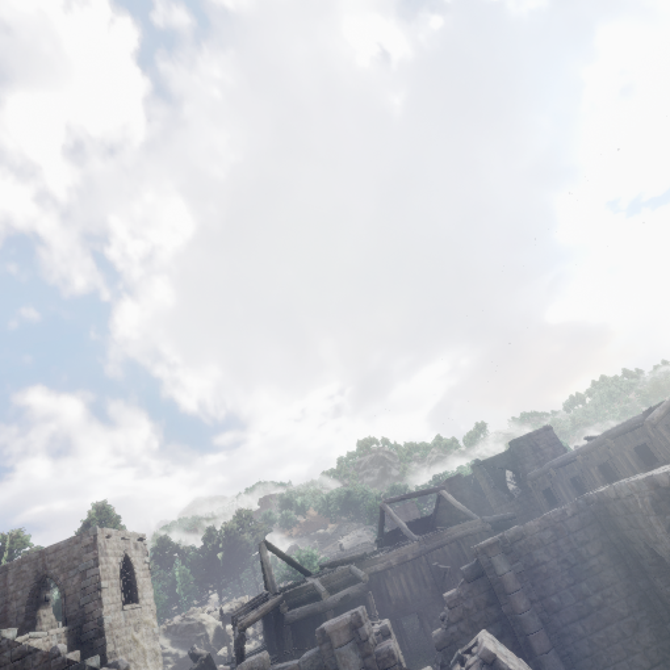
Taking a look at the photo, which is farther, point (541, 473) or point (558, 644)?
point (541, 473)

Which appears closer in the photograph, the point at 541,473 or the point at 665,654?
the point at 665,654

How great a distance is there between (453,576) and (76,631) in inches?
829

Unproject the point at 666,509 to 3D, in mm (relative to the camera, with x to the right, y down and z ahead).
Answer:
(9013, 4783, 11305)

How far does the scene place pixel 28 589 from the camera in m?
23.6

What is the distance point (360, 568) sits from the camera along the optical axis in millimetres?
25110

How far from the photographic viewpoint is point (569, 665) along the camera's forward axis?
551 inches

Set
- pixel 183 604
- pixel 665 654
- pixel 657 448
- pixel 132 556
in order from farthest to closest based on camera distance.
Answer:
pixel 183 604 > pixel 132 556 > pixel 657 448 > pixel 665 654

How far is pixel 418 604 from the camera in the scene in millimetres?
24576

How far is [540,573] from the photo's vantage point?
15.5 m

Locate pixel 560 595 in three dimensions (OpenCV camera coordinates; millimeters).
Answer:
(8123, 9456, 15062)

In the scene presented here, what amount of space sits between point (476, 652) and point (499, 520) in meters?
18.6

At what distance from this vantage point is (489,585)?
51.1 ft

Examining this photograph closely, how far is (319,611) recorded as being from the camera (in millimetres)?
21754

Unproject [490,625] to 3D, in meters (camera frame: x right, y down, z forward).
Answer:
(5.59, 10.48, 15.02)

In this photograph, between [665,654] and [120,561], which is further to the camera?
[120,561]

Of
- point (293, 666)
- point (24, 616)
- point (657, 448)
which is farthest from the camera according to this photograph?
point (24, 616)

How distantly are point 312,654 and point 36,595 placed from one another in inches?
819

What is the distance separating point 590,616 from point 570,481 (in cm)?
881

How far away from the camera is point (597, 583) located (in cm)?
1502

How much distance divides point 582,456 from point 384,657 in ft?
51.4

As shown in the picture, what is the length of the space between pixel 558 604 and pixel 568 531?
2513 mm

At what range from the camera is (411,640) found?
27118mm
